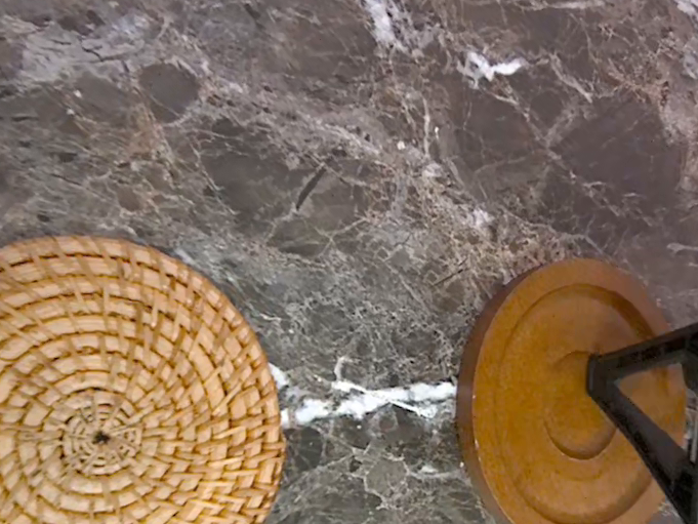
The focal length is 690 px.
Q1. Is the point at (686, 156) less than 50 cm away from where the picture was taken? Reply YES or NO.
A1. YES

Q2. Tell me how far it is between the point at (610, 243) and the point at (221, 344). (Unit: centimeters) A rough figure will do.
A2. 17

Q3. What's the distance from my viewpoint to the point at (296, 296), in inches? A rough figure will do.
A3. 9

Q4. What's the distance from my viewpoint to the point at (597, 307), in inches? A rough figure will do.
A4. 10

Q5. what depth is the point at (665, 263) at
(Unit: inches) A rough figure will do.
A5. 12

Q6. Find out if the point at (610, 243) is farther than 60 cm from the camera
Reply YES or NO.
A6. NO

